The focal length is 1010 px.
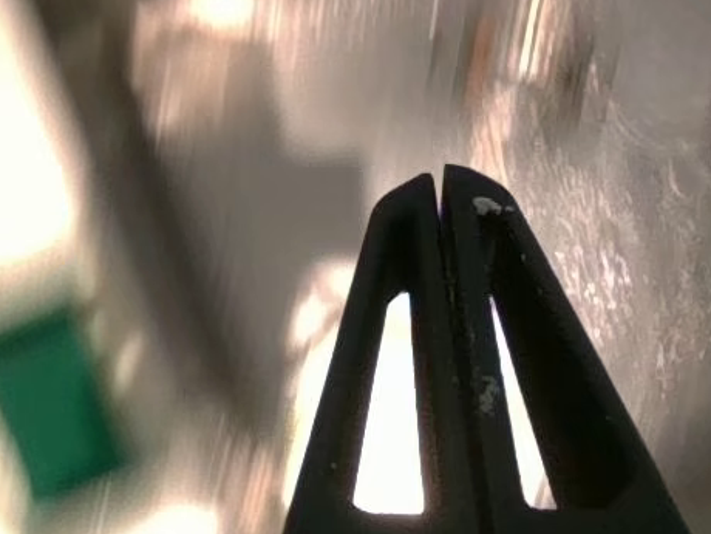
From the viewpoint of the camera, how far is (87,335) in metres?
0.41

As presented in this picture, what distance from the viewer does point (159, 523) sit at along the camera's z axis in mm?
416

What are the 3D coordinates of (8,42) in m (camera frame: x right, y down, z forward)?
(-0.150, -0.097, 0.433)

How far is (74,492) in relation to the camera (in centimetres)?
40.9

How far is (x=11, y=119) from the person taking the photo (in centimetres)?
42.8

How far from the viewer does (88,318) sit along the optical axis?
412 millimetres

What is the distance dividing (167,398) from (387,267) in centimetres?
32.8

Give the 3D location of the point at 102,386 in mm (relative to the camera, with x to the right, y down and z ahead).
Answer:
(-100, 47, 401)

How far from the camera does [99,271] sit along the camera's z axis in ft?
1.39

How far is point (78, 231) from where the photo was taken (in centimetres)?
42.5

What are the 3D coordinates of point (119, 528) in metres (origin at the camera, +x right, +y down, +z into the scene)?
(-0.096, 0.107, 0.415)

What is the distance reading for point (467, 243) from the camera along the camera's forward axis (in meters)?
0.10

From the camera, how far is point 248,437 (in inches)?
16.66
